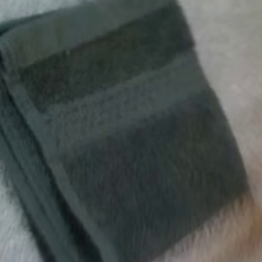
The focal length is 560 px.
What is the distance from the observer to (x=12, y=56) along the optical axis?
0.978 ft

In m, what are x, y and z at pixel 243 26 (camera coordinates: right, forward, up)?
(0.087, 0.438, 0.082)

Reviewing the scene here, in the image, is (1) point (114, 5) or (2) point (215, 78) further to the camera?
(2) point (215, 78)

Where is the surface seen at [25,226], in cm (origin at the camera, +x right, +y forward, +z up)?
(-5.3, 28.2, -4.8)

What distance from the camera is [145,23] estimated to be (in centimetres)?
35.7

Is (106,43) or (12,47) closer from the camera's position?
(12,47)

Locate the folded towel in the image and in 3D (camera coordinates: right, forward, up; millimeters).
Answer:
(102, 128), at (-16, 328, 1)

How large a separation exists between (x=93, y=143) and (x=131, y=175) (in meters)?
0.03

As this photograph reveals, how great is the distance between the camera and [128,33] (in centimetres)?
34.8

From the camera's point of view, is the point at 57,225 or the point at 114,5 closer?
the point at 57,225

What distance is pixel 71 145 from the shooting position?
12.26 inches

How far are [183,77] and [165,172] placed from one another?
0.07 meters

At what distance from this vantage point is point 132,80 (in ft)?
1.14

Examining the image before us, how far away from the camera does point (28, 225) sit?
0.28 metres

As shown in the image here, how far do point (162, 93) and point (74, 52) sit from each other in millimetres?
65

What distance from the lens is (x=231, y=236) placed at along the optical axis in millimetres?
367

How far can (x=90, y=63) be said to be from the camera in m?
0.33

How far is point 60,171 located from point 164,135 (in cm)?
8.0
